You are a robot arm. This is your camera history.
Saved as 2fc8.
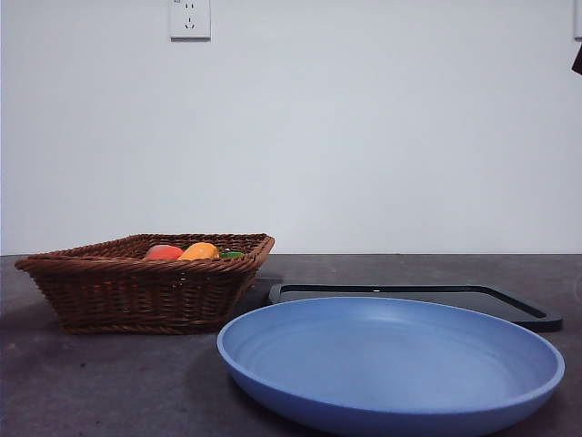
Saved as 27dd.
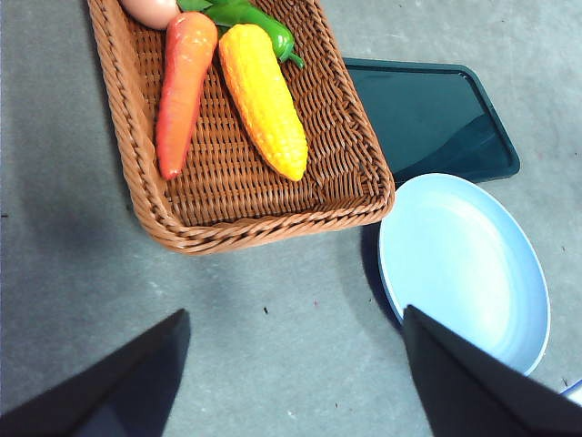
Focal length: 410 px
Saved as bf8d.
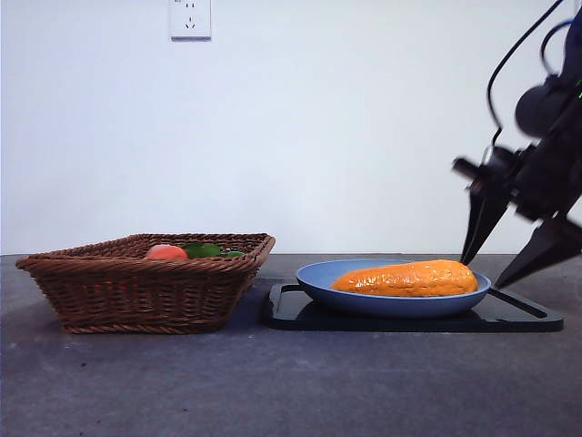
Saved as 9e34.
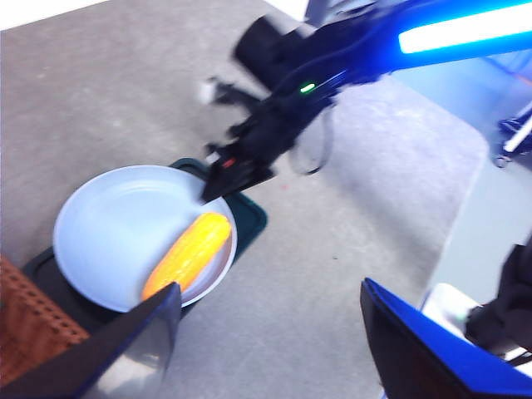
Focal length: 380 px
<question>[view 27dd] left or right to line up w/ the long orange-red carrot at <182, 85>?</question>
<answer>left</answer>
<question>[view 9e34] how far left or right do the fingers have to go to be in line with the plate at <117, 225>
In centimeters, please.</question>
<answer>19.6 centimetres left</answer>
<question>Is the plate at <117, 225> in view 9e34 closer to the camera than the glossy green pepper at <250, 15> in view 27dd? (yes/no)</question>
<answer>no</answer>
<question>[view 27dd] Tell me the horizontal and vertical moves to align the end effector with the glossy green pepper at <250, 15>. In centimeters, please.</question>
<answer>4.3 centimetres left, 11.1 centimetres up</answer>
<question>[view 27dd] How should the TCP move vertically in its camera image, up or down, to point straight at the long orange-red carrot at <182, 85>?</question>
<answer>up</answer>
